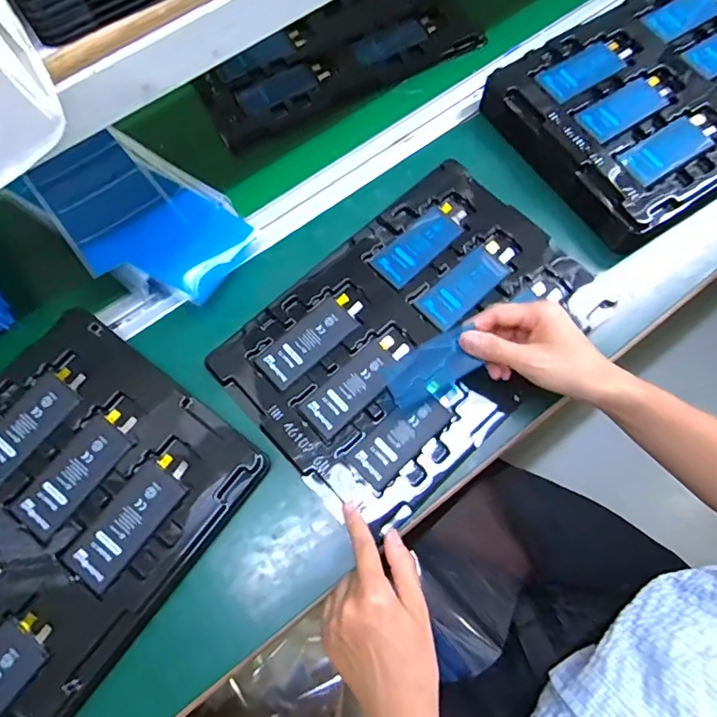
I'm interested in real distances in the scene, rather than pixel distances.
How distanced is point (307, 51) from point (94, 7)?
0.347 metres

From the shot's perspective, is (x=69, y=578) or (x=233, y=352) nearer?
(x=69, y=578)

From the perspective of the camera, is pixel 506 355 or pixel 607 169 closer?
pixel 506 355

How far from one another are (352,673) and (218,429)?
0.210 m

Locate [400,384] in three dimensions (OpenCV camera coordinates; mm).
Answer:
(39, 24, 466)

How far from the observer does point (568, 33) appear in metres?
0.537

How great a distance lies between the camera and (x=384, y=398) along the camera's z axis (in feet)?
1.512

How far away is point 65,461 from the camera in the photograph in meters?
0.415

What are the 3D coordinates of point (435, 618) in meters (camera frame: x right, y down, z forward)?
(0.061, 0.207, 0.404)

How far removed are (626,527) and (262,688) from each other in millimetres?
671

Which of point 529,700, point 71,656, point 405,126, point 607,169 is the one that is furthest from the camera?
point 405,126

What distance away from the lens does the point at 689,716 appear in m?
0.279

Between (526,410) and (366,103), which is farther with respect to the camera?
(366,103)

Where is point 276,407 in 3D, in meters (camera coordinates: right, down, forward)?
(-0.074, 0.045, 0.457)

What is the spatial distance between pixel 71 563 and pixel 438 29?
664 millimetres

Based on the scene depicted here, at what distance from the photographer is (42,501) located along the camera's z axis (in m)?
0.405

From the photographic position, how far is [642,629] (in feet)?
1.154

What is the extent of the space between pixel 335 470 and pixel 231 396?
4.69 inches

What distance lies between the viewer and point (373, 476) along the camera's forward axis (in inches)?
17.26

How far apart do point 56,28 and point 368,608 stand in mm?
415

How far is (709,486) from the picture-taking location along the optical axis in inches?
16.25

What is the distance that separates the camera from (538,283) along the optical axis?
495 mm

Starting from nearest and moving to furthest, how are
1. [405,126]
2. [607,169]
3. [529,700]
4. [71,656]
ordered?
[71,656]
[529,700]
[607,169]
[405,126]
